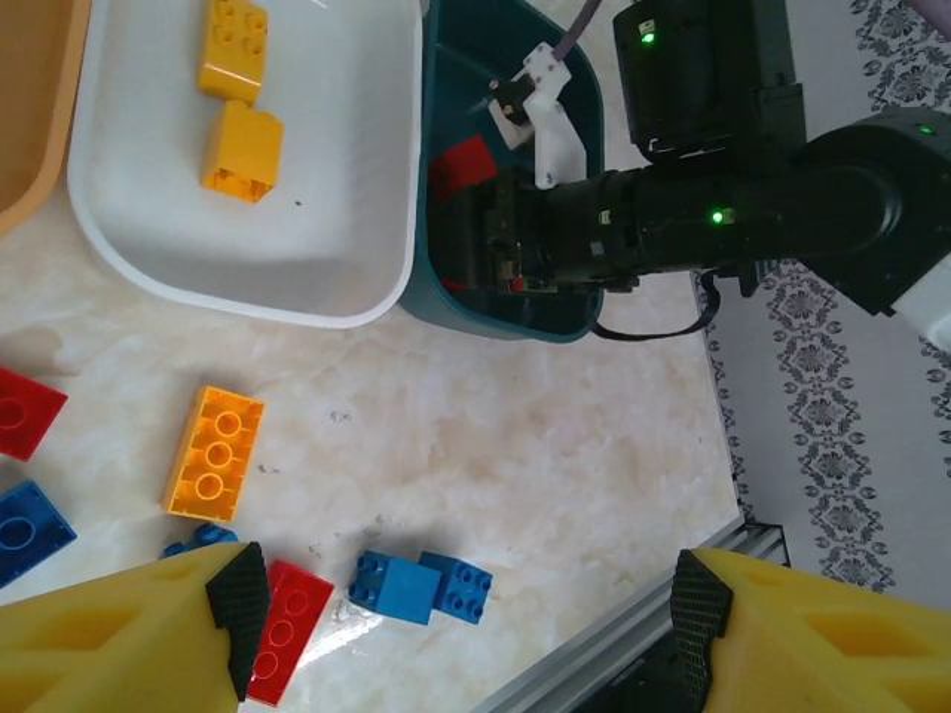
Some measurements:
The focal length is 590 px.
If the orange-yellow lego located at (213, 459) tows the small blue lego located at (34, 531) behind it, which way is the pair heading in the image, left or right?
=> Right.
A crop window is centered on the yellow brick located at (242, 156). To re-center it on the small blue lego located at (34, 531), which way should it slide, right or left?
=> Left.
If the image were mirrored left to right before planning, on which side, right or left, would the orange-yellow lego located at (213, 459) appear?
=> Right.
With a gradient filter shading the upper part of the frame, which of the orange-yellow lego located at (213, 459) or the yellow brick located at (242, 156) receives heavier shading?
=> The yellow brick.
